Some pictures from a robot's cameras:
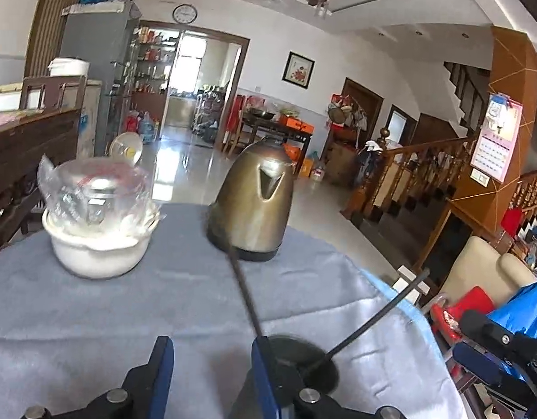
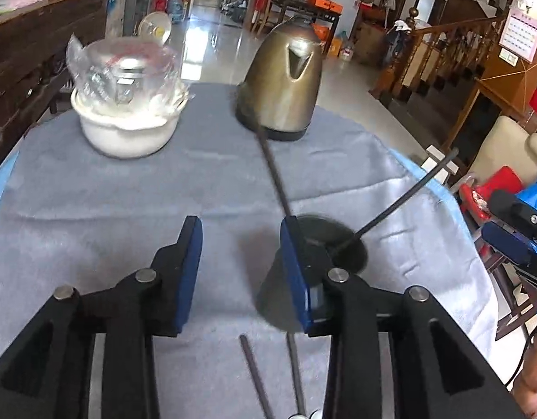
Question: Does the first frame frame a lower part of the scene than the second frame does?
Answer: No

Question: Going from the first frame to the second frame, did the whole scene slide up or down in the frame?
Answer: Up

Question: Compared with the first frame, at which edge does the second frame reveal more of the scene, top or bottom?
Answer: Bottom

